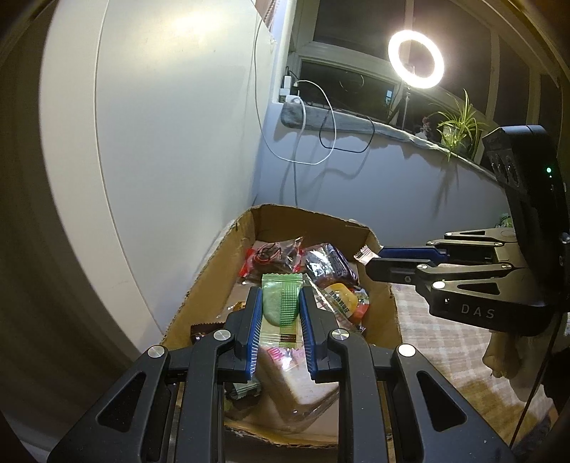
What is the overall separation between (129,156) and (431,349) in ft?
1.162

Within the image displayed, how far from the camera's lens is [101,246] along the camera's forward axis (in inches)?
3.76

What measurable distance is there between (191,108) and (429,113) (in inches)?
62.04

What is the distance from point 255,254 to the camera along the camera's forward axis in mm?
255

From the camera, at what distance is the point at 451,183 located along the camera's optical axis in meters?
0.648

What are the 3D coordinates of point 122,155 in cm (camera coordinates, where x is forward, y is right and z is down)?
(10.5, -10.0, -5.2)

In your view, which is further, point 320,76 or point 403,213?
point 320,76

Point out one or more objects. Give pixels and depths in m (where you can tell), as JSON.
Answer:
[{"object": "open cardboard box", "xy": [213, 270], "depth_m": 0.198}, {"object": "green snack packet", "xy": [281, 306], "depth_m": 0.117}, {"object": "ring light", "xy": [416, 59]}, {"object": "potted plant", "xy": [459, 123]}]

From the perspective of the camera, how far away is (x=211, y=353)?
6.9 centimetres

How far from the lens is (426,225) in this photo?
76.1 centimetres

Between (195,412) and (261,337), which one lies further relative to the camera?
(261,337)

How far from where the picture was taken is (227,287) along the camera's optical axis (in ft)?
0.747

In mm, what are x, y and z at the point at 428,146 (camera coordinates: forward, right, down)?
(585, 514, -310)

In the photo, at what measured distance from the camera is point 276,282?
12.5 centimetres

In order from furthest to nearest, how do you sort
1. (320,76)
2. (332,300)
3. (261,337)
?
(320,76) > (332,300) > (261,337)

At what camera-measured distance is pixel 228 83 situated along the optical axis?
0.820 feet

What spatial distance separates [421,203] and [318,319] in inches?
32.82

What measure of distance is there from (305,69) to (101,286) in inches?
59.15
